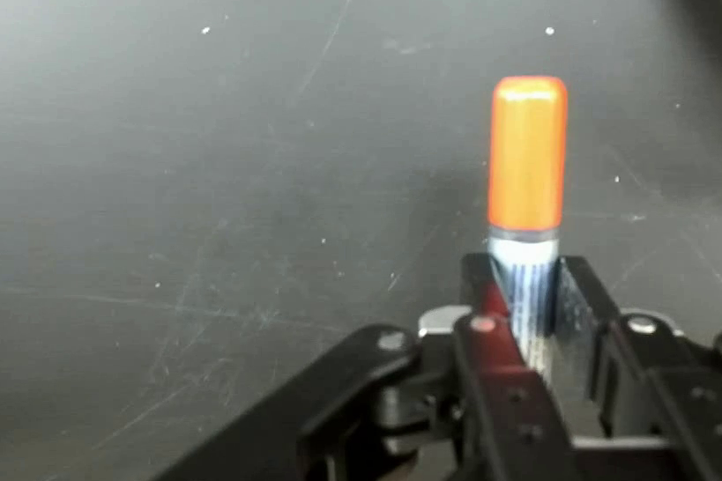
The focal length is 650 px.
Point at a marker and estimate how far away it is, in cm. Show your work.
Position in the image: (528, 104)
Opposite edges: (489, 223), (558, 227)
Apparent size = sqrt((558 - 489)**2 + (227 - 223)**2) = 69 px
True size ~ 1.8 cm
Distance = focal length * true size / apparent size = 650 * 1.8 / 69 = 17.0 cm
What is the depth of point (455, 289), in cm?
24.9
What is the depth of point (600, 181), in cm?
24.1
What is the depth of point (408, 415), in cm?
12.0
